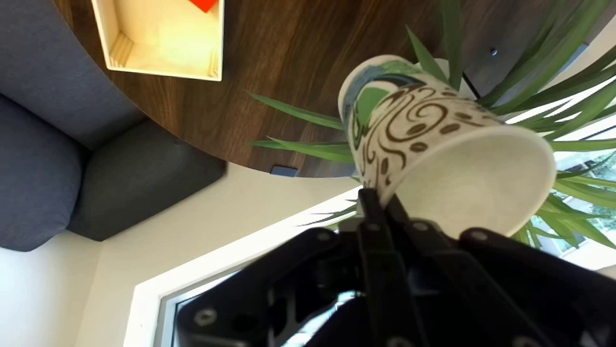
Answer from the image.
Prompt: Is the cup at 409,116 less than 7 centimetres out from the lens?
Response: no

Prompt: Is pixel 61,154 less than 60 centimetres from the camera?
Response: no

Prompt: How far is pixel 71,186 from where the picture was taken? Tell me briefly.
Response: The camera sees pixel 71,186 at a depth of 131.9 centimetres.

Prompt: Who is nearer to the camera, pixel 321,34 or pixel 39,85? Tell me briefly.
Response: Comparing how far pixel 321,34 and pixel 39,85 are from the camera, the nearer is pixel 321,34.

